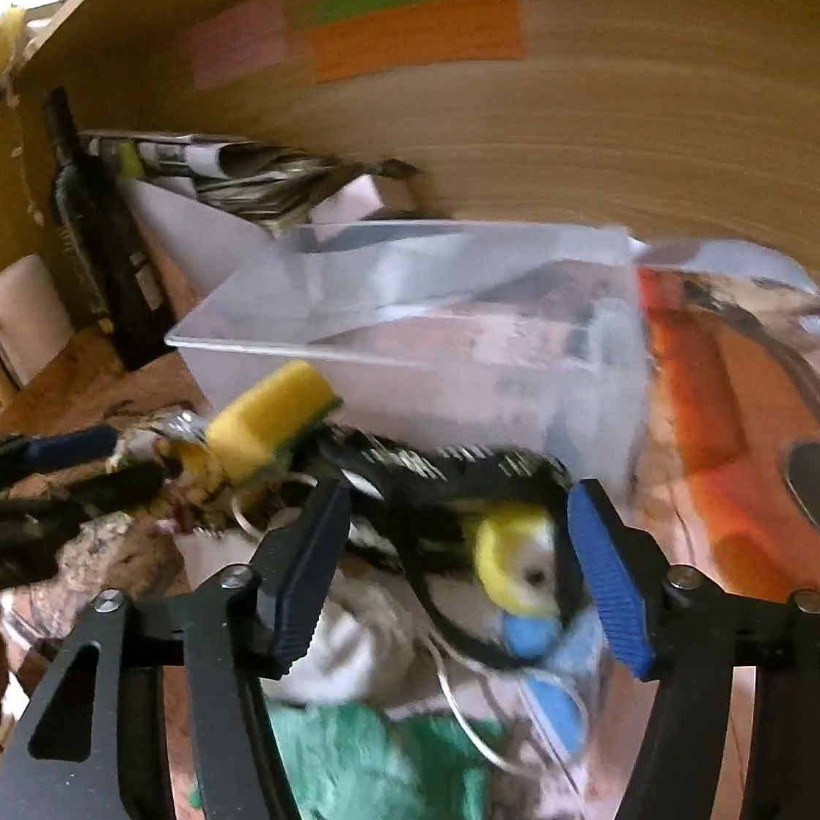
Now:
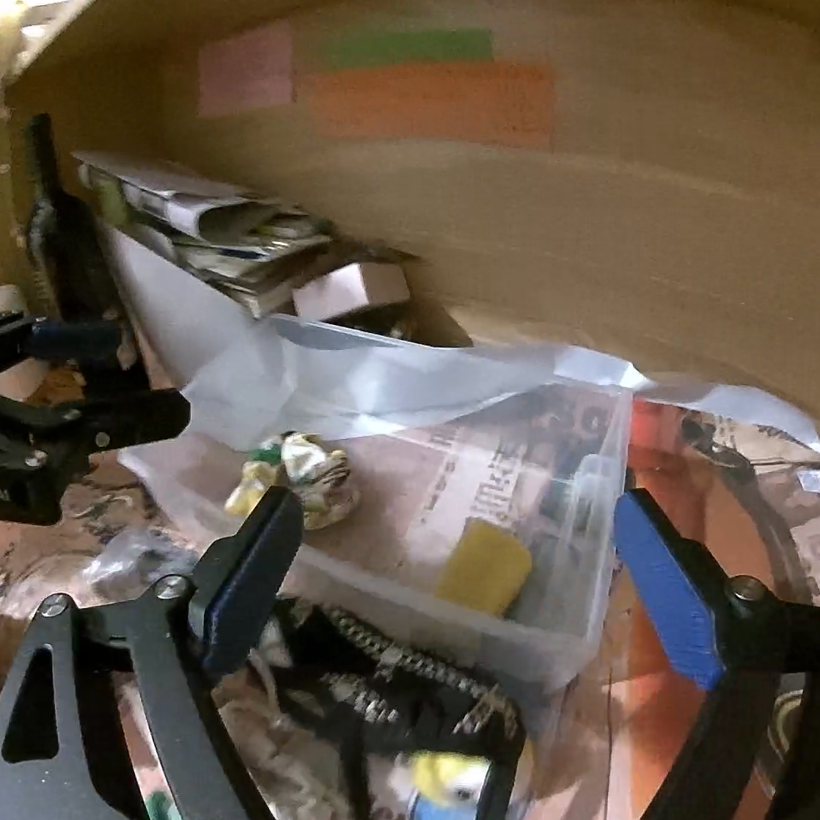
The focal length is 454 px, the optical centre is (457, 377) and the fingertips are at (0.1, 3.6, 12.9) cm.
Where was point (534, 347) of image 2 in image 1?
[536, 230]
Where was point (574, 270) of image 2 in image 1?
[560, 156]
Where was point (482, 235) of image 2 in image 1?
[474, 139]
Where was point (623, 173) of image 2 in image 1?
[588, 69]
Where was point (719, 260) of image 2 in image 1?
[684, 129]
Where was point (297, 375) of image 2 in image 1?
[321, 282]
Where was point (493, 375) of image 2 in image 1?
[502, 259]
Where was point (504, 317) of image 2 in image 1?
[505, 208]
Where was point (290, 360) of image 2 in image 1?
[313, 270]
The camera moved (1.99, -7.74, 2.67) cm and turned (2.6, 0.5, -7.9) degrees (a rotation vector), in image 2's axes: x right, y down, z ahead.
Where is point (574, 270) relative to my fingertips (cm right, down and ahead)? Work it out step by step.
Match in image 1: (560, 156)
Lens distortion: too large to triangulate
Depth by eye ≈ 32.7 cm
Right of the camera ≈ 8.8 cm
Down from the camera ≈ -8.1 cm
From the fingertips = (right, down, depth) - fingertips = (8.8, -8.1, 32.7) - (0.1, 3.6, 12.9) = (8.7, -11.7, 19.8) cm
Is that point where the fingertips would close? no
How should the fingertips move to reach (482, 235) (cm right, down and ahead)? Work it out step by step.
Match in image 1: (474, 139)
Lens distortion: too large to triangulate
Depth by eye ≈ 34.3 cm
Right of the camera ≈ 1.9 cm
Down from the camera ≈ -11.2 cm
From the fingertips = (right, down, depth) - fingertips = (1.9, -11.2, 34.3) - (0.1, 3.6, 12.9) = (1.8, -14.8, 21.4) cm
Is that point where the fingertips would close? no
